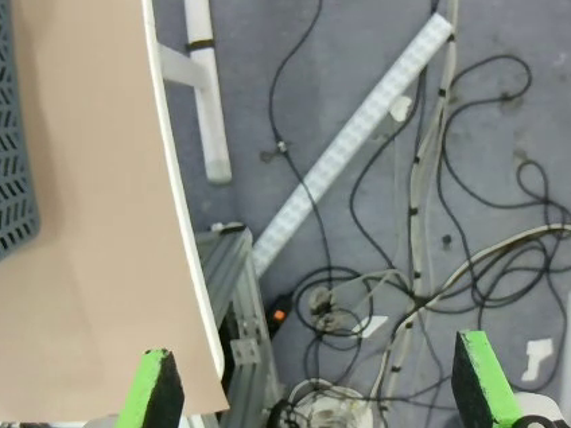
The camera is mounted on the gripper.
(1) Which is further into the scene, the surface at column 12, row 144 or the surface at column 372, row 298?
Solution: That's the surface at column 372, row 298.
(2) What's the camera depth reading for the surface at column 454, row 77 (cm)?
Solution: Around 116.5 centimeters.
(3) Can you tell how far the surface at column 116, row 323 is from the camera (cm)?
Solution: It's 37.7 centimeters away.
(4) Depth of the surface at column 19, row 334 from the viewer (cm)?
Solution: It's 38.7 centimeters away.
(5) Which of the surface at column 313, row 148 or the surface at column 197, row 315 is the shorter distance from the camera?
Solution: The surface at column 197, row 315 is in front.
(6) If you measured straight from the surface at column 197, row 315 to the surface at column 313, row 148 with a ruler, what would you get (cm)?
Solution: ~90.4 centimeters
